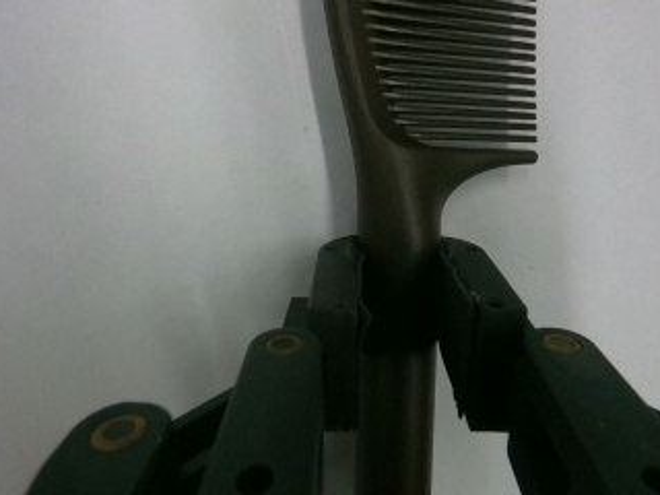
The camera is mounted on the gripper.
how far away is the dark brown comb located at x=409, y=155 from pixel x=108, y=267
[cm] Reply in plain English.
Roughly 6.8 cm in a straight line.
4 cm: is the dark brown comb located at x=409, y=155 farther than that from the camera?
Yep.
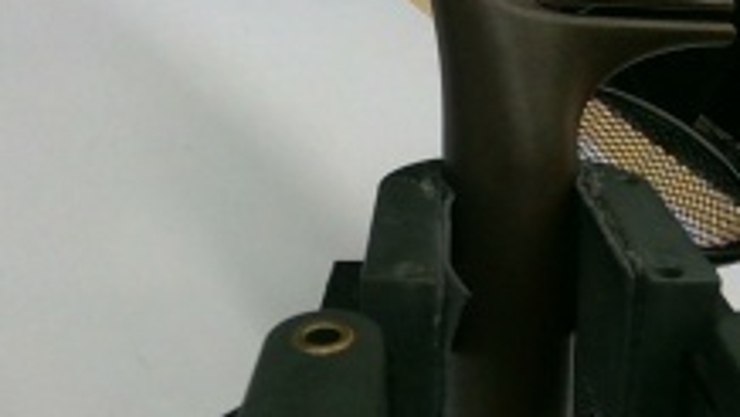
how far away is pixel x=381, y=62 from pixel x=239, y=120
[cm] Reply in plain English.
Roughly 11.5 cm in a straight line.
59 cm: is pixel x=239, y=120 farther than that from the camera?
Nope.
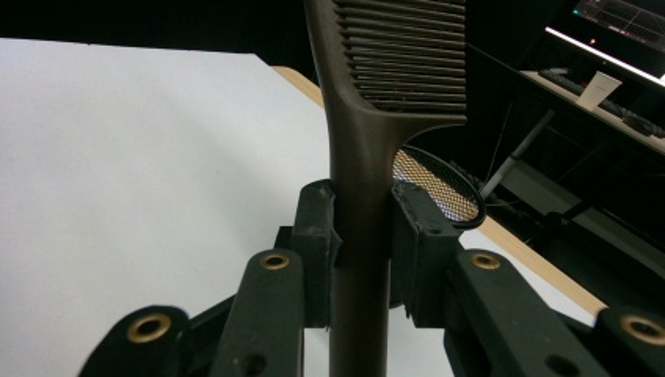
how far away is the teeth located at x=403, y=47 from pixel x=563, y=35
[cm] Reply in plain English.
Roughly 167.2 cm in a straight line.
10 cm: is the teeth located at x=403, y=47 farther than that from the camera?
Nope.
